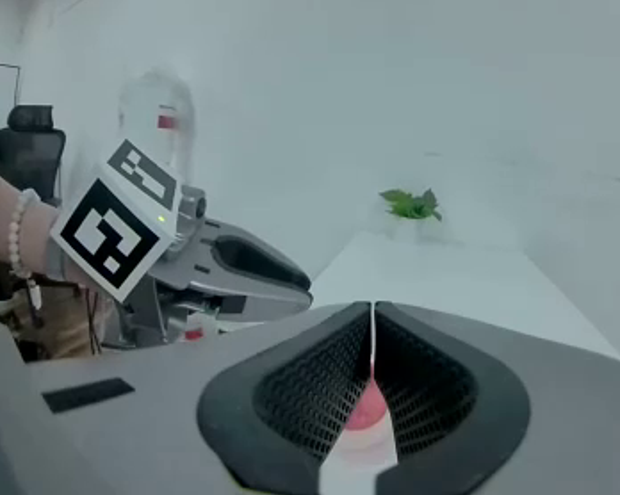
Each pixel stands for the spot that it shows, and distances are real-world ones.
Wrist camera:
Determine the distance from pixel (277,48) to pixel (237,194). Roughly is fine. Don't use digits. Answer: sixty-three centimetres
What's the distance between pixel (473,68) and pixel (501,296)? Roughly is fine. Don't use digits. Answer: seventy-one centimetres
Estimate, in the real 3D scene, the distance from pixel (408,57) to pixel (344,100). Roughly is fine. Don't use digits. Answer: twenty-eight centimetres
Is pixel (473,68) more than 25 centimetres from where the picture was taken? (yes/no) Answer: yes
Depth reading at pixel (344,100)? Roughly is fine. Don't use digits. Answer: eighty-five centimetres
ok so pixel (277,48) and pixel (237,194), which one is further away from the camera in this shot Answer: pixel (237,194)
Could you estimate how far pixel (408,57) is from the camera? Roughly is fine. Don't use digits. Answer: seventy centimetres
